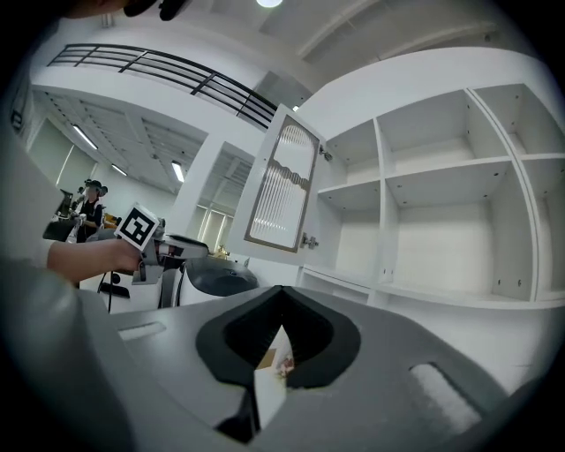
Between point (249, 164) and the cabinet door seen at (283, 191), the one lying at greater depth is point (249, 164).
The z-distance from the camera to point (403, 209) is 433 mm.
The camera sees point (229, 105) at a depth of 1486 mm.
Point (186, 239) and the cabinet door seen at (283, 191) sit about 339 mm from each other.
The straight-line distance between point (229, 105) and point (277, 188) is 2050 mm.
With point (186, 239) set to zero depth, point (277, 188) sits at 177 mm.
